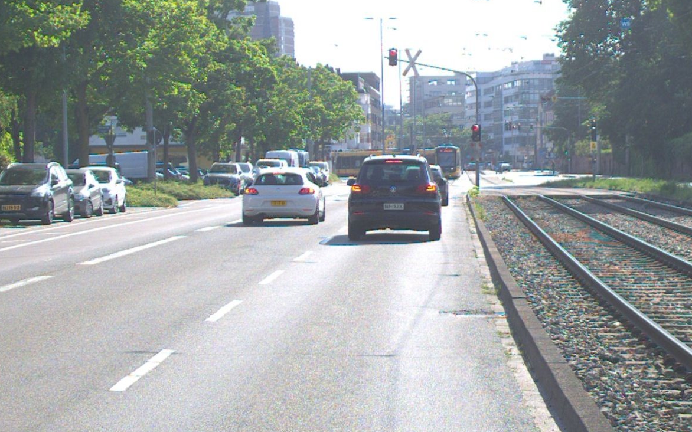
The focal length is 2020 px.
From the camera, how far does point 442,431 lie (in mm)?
11779

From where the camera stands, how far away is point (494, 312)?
70.2ft

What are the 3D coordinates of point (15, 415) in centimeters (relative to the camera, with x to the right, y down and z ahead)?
(-201, 120, 1229)

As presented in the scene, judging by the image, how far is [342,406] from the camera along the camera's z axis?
1283 cm

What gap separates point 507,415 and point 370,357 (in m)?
3.67

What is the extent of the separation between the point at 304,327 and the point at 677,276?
9635 mm

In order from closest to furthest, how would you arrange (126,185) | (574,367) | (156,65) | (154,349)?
(574,367) < (154,349) < (126,185) < (156,65)

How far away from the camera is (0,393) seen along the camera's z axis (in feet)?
43.9

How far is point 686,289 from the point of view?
24.5 meters

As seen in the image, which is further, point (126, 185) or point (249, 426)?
point (126, 185)

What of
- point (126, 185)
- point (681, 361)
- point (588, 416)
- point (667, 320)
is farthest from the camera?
point (126, 185)

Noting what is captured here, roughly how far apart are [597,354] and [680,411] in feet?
10.9

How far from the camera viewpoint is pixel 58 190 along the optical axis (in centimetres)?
5555

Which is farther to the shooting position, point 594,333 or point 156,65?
point 156,65

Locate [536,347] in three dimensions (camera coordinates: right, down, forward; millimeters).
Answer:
(1639, 1129, 17417)

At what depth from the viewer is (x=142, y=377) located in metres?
14.5

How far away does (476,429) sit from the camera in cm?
1175

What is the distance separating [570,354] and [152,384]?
3.21 m

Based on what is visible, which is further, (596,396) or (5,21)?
(5,21)

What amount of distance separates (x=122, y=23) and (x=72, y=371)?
53.9m

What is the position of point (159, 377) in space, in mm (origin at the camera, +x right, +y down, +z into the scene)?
(-1343, 1152, 14550)

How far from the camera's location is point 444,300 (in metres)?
23.1

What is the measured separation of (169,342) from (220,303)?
4.92m
